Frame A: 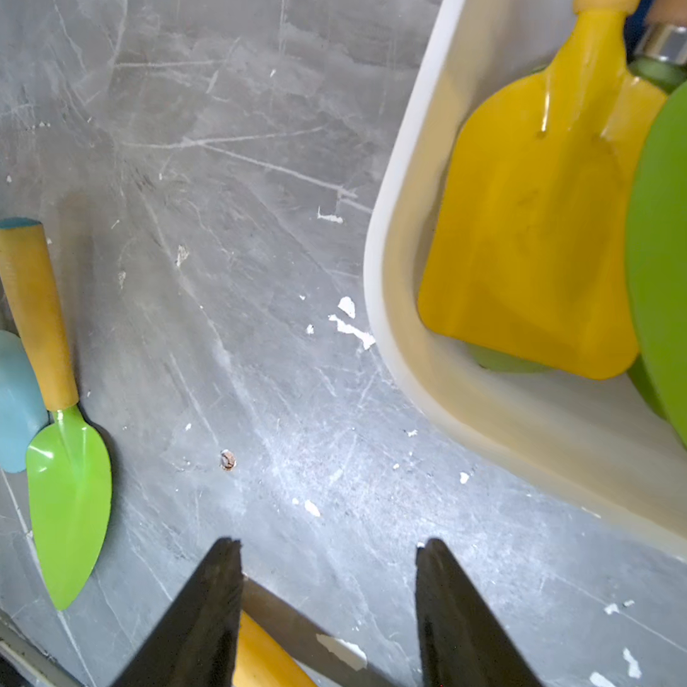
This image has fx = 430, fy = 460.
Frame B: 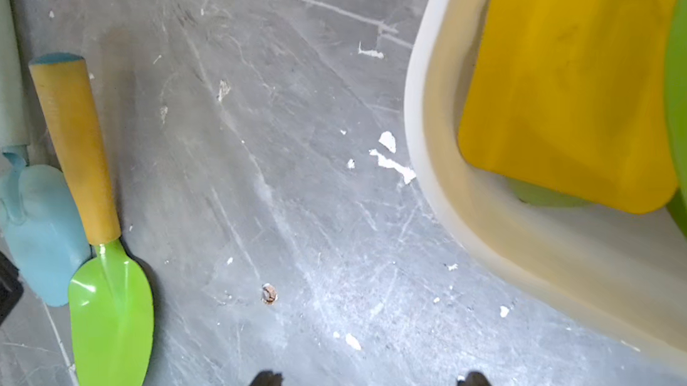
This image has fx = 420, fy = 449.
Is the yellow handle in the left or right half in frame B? left
